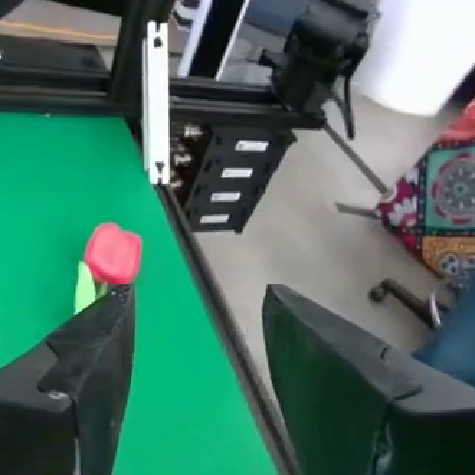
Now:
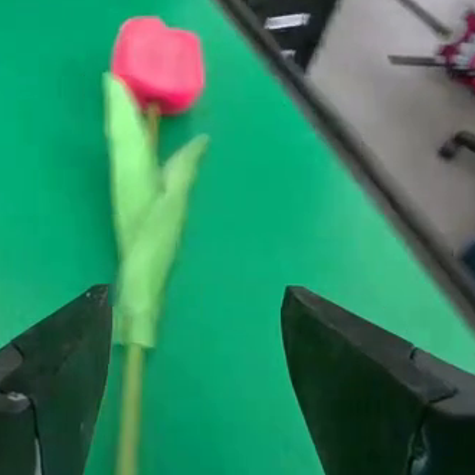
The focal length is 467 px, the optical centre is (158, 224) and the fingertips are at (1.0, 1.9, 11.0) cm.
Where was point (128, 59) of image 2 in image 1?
[94, 252]
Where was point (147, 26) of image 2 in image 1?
[109, 231]
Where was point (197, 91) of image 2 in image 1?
[133, 275]
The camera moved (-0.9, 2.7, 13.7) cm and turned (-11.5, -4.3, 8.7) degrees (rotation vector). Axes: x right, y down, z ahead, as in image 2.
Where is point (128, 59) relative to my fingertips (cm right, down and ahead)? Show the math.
Match in image 1: (94, 252)
Lens distortion: small
Without the rotation = (94, 252) rotated by (11.5, 4.3, -8.7) degrees = (127, 165)
Shift in y = 165 - 59 = 106 px
Pixels from centre = 165 - 224 = -59 px
Depth = (focal length · move down - pixels from centre · move ahead) / shift = (467 · 2.7 - (-59) · 13.7) / 106 = (1260.9 - (-808.3)) / 106 = 2069.2 / 106 = 19.5 cm
Right of the camera = (x - centre x) · depth / focal length = (128 - 158) · 19.5 / 467 = -1.3 cm
Down from the camera = (y - centre y) · depth / focal length = (59 - 224) · 19.5 / 467 = -6.9 cm
Offset = (right, down, depth) - fingertips = (-1.3, -6.9, 19.5) - (1.0, 1.9, 11.0) = (-2.3, -8.8, 8.5) cm
If I closed now, would that point be between the fingertips? no
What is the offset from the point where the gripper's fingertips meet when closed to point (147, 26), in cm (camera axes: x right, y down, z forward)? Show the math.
Match in image 1: (109, 231)
Lens distortion: small
Without the rotation = (109, 231) rotated by (11.5, 4.3, -8.7) degrees = (138, 142)
Shift in y = 142 - 26 = 116 px
Pixels from centre = 142 - 224 = -82 px
Depth = (focal length · move down - pixels from centre · move ahead) / shift = (467 · 2.7 - (-82) · 13.7) / 116 = (1260.9 - (-1123.4)) / 116 = 2384.3 / 116 = 20.6 cm
Right of the camera = (x - centre x) · depth / focal length = (147 - 158) · 20.6 / 467 = -0.5 cm
Down from the camera = (y - centre y) · depth / focal length = (26 - 224) · 20.6 / 467 = -8.7 cm
Offset = (right, down, depth) - fingertips = (-0.5, -8.7, 20.6) - (1.0, 1.9, 11.0) = (-1.5, -10.6, 9.6) cm
If I closed now, would that point be between the fingertips? no
